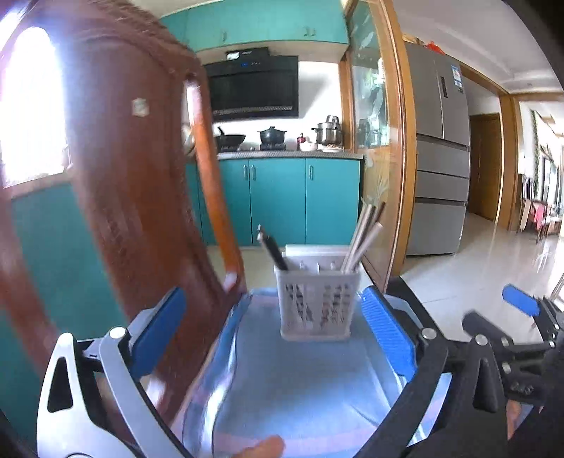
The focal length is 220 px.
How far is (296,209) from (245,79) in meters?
1.176

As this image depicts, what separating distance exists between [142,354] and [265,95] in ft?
6.384

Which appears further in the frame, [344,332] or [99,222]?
[344,332]

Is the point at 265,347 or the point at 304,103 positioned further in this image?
the point at 304,103

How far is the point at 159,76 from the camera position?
0.223m

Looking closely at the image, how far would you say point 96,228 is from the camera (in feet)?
0.473

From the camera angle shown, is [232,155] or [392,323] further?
[232,155]

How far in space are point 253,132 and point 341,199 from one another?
1.012 meters

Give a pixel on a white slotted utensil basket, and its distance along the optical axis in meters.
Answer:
[317,303], 0.331 meters

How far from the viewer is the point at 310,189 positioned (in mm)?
1540

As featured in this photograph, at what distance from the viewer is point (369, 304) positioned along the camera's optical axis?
10.1 centimetres

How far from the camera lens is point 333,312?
334 mm

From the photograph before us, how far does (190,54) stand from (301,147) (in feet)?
4.497

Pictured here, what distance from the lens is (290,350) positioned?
1.093ft

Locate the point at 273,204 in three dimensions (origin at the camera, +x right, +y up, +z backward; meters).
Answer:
(0.004, 0.166, -1.593)

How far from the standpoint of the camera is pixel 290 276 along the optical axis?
320 millimetres

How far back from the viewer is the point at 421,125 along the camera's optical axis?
1161 millimetres

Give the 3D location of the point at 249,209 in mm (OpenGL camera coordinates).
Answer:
(-178, 131, -1615)
